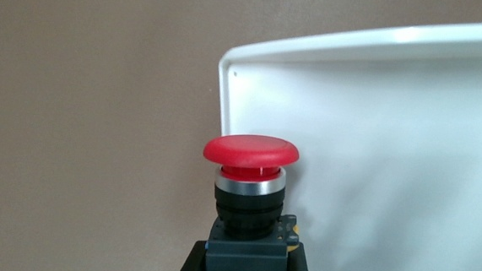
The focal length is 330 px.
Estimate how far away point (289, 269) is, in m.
0.133
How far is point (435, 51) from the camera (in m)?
0.144
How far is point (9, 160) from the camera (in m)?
0.352
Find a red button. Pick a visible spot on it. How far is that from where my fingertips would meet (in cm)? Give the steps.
Where the fingertips would meet: at (250, 262), depth: about 16.4 cm
Red button: at (248, 158), depth: about 12.7 cm
Ahead = object depth - fingertip depth = 12.7 - 16.4 = -3.7 cm
Right of the fingertips: about 0.2 cm
Down from the fingertips: about -5.4 cm
Straight-line distance = sqrt(ahead^2 + right^2 + down^2) = sqrt((-3.7)^2 + 0.2^2 + (-5.4)^2) = 6.5 cm
